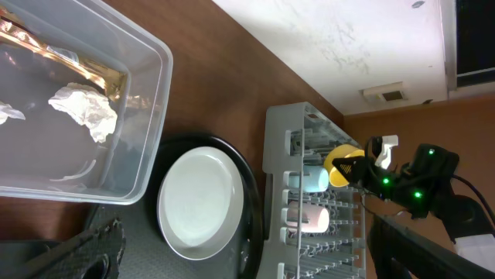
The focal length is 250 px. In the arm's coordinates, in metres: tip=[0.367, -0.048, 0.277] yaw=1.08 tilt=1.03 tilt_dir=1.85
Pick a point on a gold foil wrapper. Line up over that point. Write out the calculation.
Gold foil wrapper: pixel (107, 77)
Where the gripper would land: (74, 202)
Gap right in the picture ≈ 0.033 m
Gap up in the picture ≈ 0.146 m
Picture right, in the arm's axes = (cos(yaw), sin(yaw)) = (cos(1.08), sin(1.08)) = (0.471, 0.882)
Picture up, in the arm's axes = (-sin(yaw), cos(yaw)) = (-0.882, 0.471)
Move = gap right · picture right + gap up · picture up = 0.033 · (0.471, 0.882) + 0.146 · (-0.882, 0.471) = (-0.113, 0.098) m
Goal = tip + move = (0.367, -0.048) + (-0.113, 0.098) = (0.254, 0.050) m
Length of the move = √((-0.113)² + 0.098²) = 0.150 m
Already lined up (within 0.02 m)? 0.150 ≥ 0.02, so no
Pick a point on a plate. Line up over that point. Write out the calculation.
Plate: pixel (202, 192)
Where the gripper would land: (74, 202)
Gap right in the picture ≈ 0.223 m
Gap up in the picture ≈ 0.006 m
Picture right, in the arm's axes = (cos(yaw), sin(yaw)) = (cos(1.08), sin(1.08)) = (0.471, 0.882)
Picture up, in the arm's axes = (-sin(yaw), cos(yaw)) = (-0.882, 0.471)
Move = gap right · picture right + gap up · picture up = 0.223 · (0.471, 0.882) + 0.006 · (-0.882, 0.471) = (0.100, 0.200) m
Goal = tip + move = (0.367, -0.048) + (0.100, 0.200) = (0.467, 0.152) m
Length of the move = √(0.100² + 0.200²) = 0.224 m
Already lined up (within 0.02 m)? 0.224 ≥ 0.02, so no
